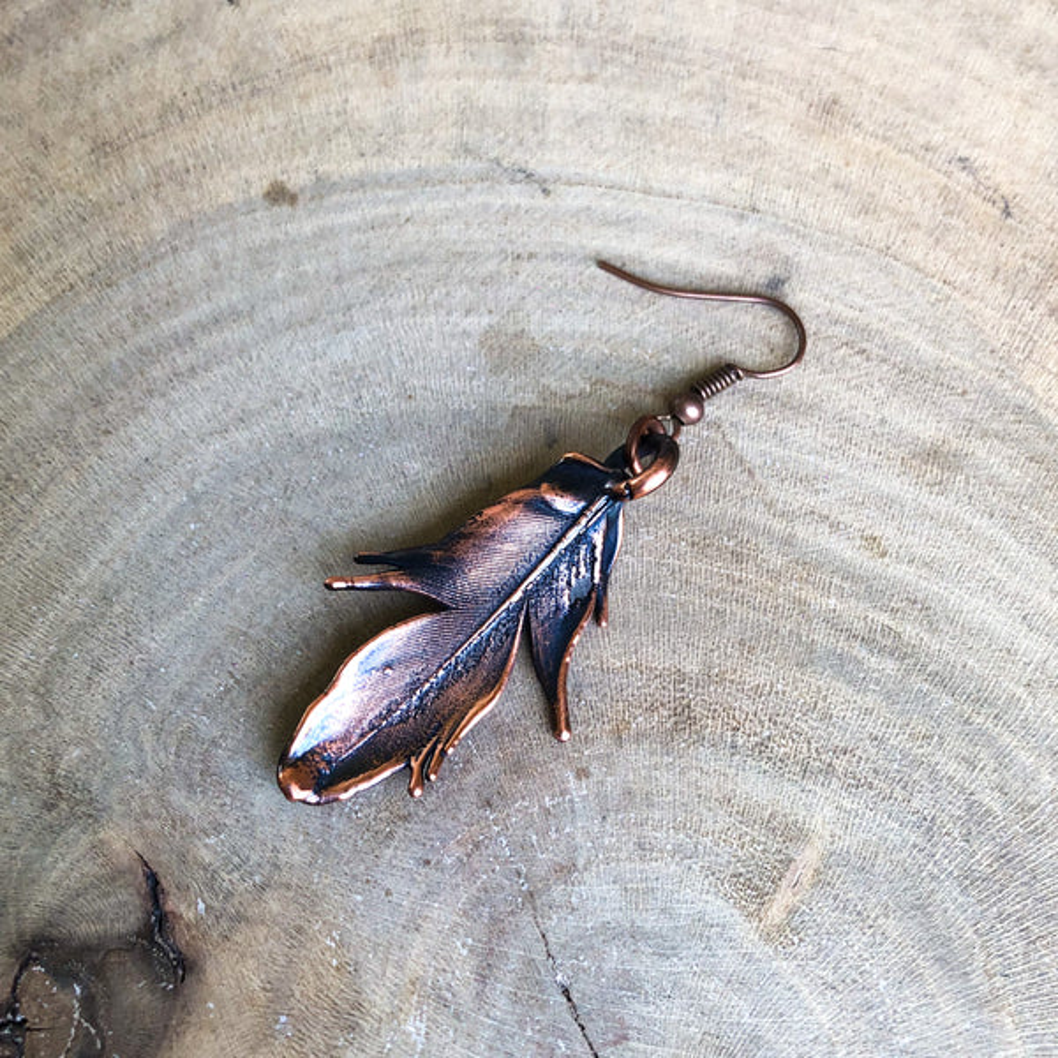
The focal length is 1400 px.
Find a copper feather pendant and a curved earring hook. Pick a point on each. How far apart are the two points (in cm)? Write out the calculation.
Copper feather pendant: pixel (491, 600), depth ≈ 11.1 cm
Curved earring hook: pixel (725, 298), depth ≈ 11.2 cm
Offset in the image plane ≈ 3.0 cm
Depth offset = 11.2 - 11.1 = 0.1 cm
Total distance = sqrt(offset in the image plane^2 + depth offset^2) = sqrt(3.0^2 + 0.1^2) = 3.0 cm
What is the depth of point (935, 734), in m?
0.110
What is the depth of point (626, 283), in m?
0.112
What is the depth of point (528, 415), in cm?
11.3
